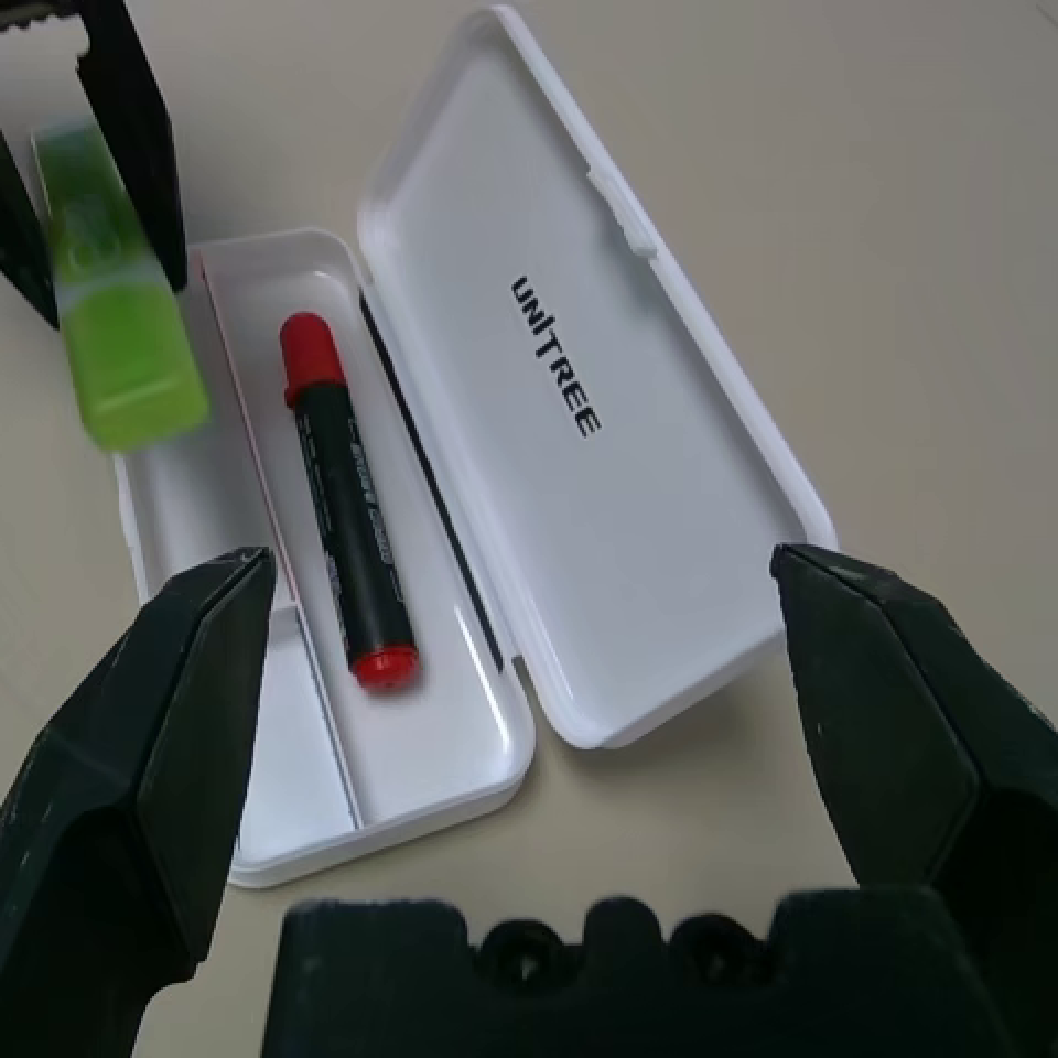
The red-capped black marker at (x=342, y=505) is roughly 16 millimetres across.
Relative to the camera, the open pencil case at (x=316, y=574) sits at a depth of 232 millimetres.
